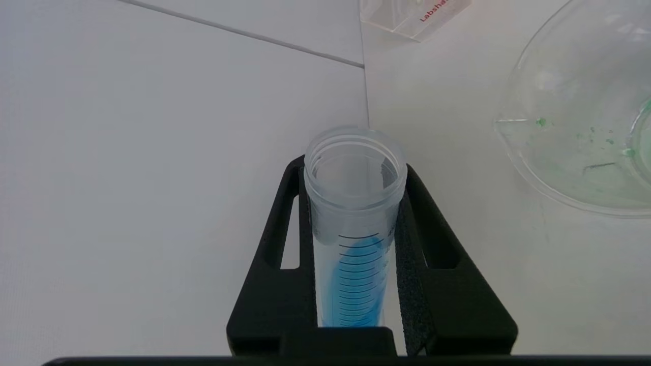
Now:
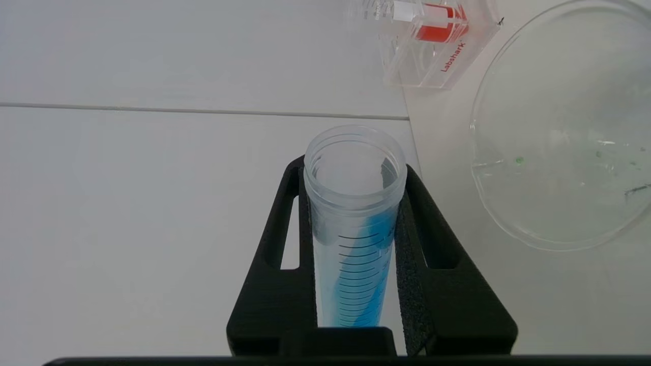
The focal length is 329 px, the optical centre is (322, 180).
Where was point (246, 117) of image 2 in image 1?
[188, 21]
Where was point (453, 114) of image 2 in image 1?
[416, 69]
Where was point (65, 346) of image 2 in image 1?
out of view
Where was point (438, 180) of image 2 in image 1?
[386, 133]
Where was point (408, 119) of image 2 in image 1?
[363, 66]
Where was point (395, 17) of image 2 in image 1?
out of view
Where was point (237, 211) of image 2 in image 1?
[169, 132]
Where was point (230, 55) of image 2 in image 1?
out of view
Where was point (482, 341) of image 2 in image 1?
on the gripper
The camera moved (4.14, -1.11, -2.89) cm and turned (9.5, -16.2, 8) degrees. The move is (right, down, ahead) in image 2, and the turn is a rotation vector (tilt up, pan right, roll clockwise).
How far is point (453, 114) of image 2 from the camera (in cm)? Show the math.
Match in image 1: (416, 69)
Lens distortion: small
Corrected for the turn = (416, 69) rotated by (-9.5, 16.2, -8) degrees = (506, 98)
Parallax in x = 506 - 453 = 53 px
Pixels from centre = 506 - 322 = 184 px
Depth = (focal length * move right - pixels from centre * move ahead) / parallax = (329 * 4.14 - 184 * (-2.89)) / 53 = (1362.06 - (-531.76)) / 53 = 1893.82 / 53 = 35.7 cm
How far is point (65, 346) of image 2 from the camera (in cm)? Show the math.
Match in image 1: out of view, so can't triangulate
Depth by eye ~ 28.9 cm
